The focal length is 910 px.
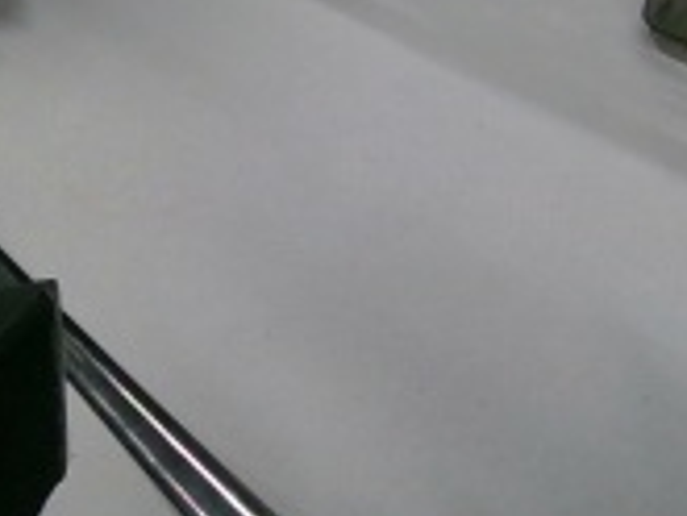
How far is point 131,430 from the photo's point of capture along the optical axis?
0.149m

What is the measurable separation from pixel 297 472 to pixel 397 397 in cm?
2.1

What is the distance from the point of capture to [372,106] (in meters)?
0.198

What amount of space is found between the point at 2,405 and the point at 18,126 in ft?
0.458

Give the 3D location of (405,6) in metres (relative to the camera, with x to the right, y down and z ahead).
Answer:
(0.015, -0.061, 0.220)

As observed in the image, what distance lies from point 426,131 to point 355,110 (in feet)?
0.055

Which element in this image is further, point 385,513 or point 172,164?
point 172,164

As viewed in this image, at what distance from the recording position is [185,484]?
14.2cm

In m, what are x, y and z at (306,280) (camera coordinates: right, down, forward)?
(-0.007, 0.004, 0.167)

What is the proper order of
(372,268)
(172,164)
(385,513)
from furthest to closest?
1. (172,164)
2. (372,268)
3. (385,513)

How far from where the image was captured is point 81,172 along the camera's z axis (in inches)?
7.54

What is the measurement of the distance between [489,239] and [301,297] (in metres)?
0.037

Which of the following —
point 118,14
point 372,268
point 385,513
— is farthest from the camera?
point 118,14

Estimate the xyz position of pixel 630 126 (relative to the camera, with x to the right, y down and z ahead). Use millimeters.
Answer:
(59, -27, 187)

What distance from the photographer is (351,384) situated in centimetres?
15.2

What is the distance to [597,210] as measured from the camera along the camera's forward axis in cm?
17.3

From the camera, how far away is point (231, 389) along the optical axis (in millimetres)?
153

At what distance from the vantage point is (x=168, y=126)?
19.8 cm

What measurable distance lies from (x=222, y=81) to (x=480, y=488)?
0.373ft

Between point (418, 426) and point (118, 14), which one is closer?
point (418, 426)

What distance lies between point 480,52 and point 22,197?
10.6 cm

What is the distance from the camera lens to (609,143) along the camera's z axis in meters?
0.184
